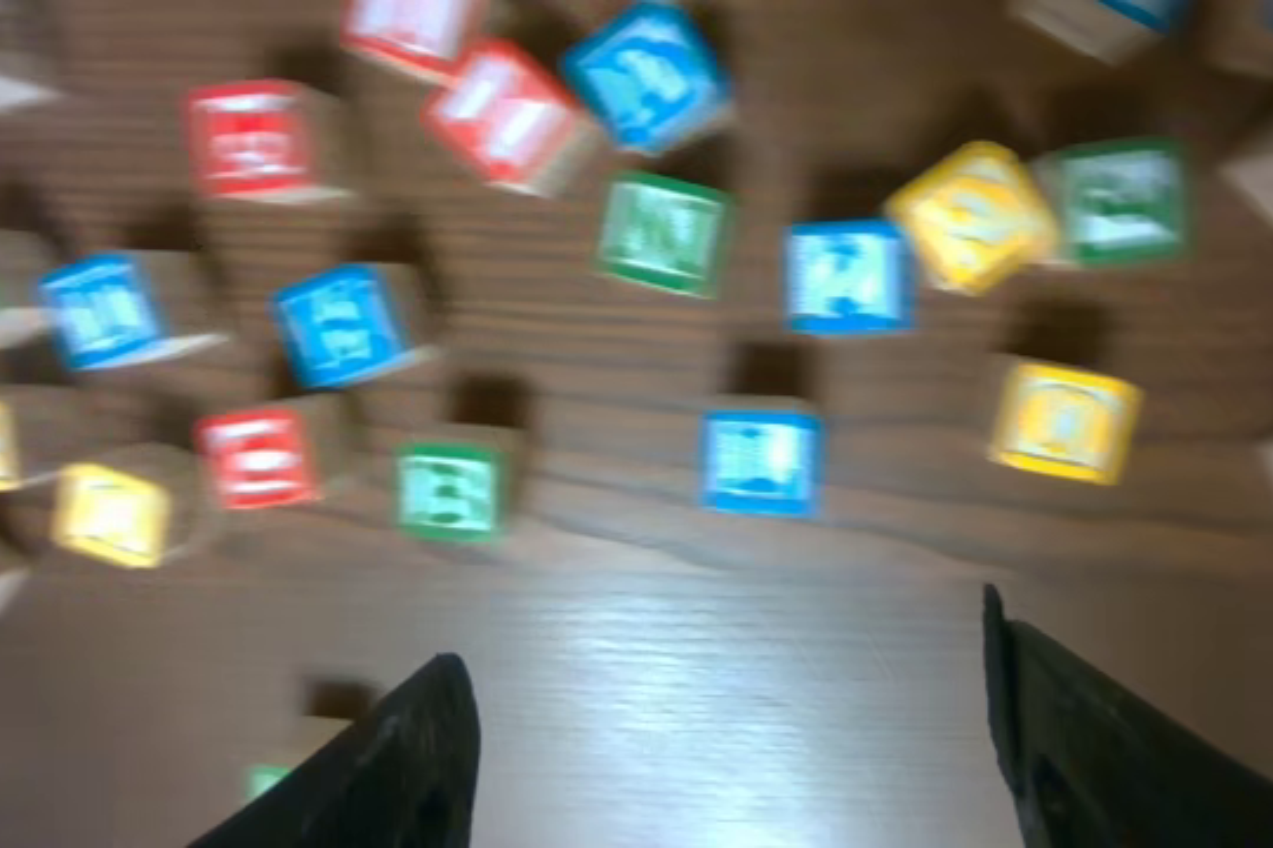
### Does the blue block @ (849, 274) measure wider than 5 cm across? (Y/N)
N

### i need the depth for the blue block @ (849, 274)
21.3 cm

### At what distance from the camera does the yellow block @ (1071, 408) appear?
21.4 cm

